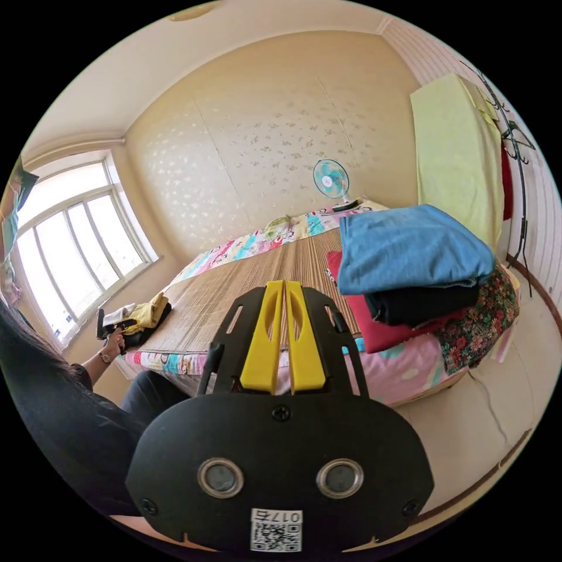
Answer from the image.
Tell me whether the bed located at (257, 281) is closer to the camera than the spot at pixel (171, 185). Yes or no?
Yes.
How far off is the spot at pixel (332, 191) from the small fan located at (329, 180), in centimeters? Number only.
11.5
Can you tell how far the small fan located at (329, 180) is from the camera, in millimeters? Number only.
1184
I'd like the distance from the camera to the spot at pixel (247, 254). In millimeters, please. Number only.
1211
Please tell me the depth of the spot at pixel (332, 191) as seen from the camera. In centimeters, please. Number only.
127.7
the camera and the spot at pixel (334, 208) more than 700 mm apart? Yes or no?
Yes.
